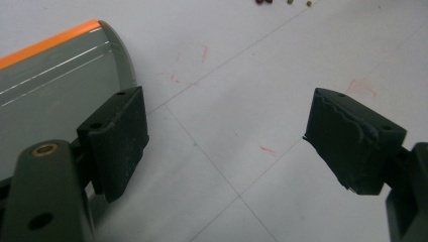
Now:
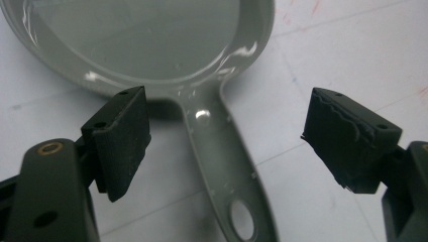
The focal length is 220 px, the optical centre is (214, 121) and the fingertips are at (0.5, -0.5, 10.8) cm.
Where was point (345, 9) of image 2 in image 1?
[237, 45]
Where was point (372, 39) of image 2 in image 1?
[273, 67]
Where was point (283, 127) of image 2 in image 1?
[192, 204]
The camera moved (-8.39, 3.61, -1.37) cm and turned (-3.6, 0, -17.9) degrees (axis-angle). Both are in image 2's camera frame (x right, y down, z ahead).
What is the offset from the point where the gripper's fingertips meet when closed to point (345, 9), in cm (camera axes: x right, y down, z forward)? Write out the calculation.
Match in image 1: (237, 45)
Lens distortion: small
Without the rotation = (237, 45) rotated by (3.6, 0, 17.9) degrees = (262, 41)
Disparity in x = 262 − 345 = -83 px
Pixels from centre = 262 − 214 = 48 px
Depth = (focal length × move right − pixels from centre × move ahead) / disparity = (220 × (-8.39) − 48 × (-1.37)) / (-83) = (-1845.8 − (-65.76)) / (-83) = -1780.04 / (-83) = 21.4 cm
Right of the camera ≈ 13.0 cm
Down from the camera ≈ -11.0 cm
From the fingertips = (right, down, depth) − fingertips = (13.0, -11.0, 21.4) − (0.5, -0.5, 10.8) = (12.5, -10.5, 10.6) cm
Would closing now pinch that exact spot? no
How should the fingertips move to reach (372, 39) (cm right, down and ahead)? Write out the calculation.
Match in image 1: (273, 67)
Lens distortion: small
Without the rotation = (273, 67) rotated by (3.6, 0, 17.9) degrees = (290, 74)
Disparity in x = 290 − 372 = -82 px
Pixels from centre = 290 − 214 = 76 px
Depth = (focal length × move right − pixels from centre × move ahead) / disparity = (220 × (-8.39) − 76 × (-1.37)) / (-82) = (-1845.8 − (-104.12)) / (-82) = -1741.68 / (-82) = 21.2 cm
Right of the camera ≈ 15.5 cm
Down from the camera ≈ -8.0 cm
From the fingertips = (right, down, depth) − fingertips = (15.5, -8.0, 21.2) − (0.5, -0.5, 10.8) = (15.0, -7.5, 10.4) cm
Would closing now pinch that exact spot? no
